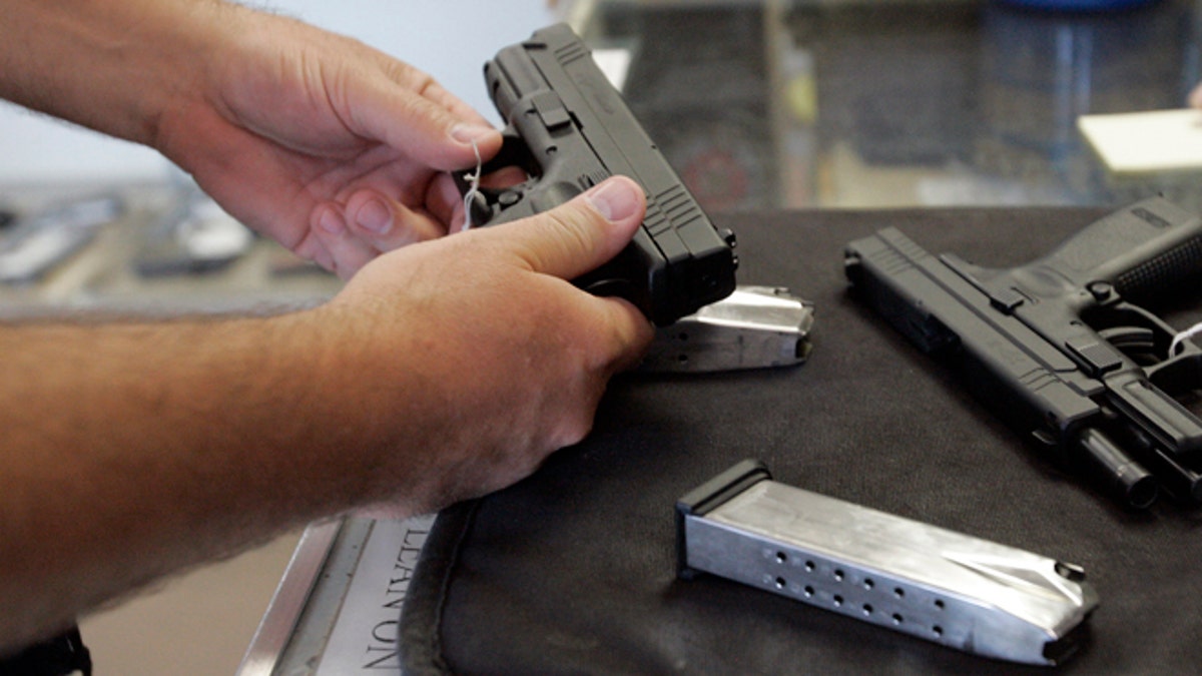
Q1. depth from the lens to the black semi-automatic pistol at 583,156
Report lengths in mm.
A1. About 814 millimetres from the camera.

